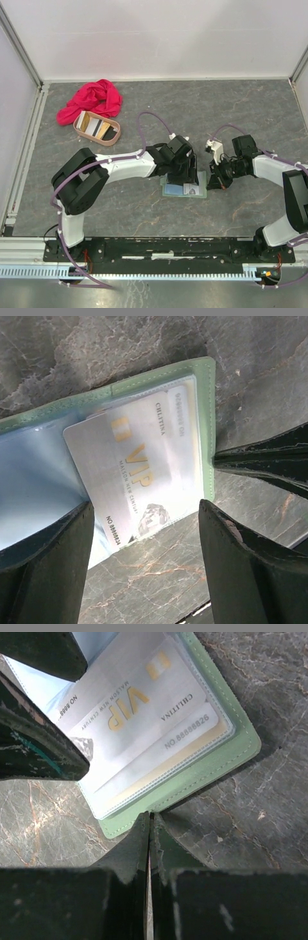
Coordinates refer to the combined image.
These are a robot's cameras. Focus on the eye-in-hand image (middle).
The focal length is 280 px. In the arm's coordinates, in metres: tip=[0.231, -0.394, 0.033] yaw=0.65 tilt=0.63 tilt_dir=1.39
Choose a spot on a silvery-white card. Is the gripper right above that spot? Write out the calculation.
Silvery-white card: at (142, 464)
Spot straight below the gripper: (133, 493)
Offset right in the picture: about 0.006 m
Offset up in the picture: about 0.017 m
Picture right, in the arm's axes = (cos(yaw), sin(yaw)) = (cos(0.65), sin(0.65)) = (0.796, 0.605)
Picture up, in the arm's axes = (-sin(yaw), cos(yaw)) = (-0.605, 0.796)
Move = offset right * picture right + offset up * picture up = 0.006 * (0.796, 0.605) + 0.017 * (-0.605, 0.796) = (-0.006, 0.017) m
New position = tip + move = (0.231, -0.394) + (-0.006, 0.017) = (0.225, -0.377) m
Length of the move = sqrt((-0.006)^2 + 0.017^2) = 0.018 m
Lined up (within 0.02 m)? 0.018 < 0.02, so yes
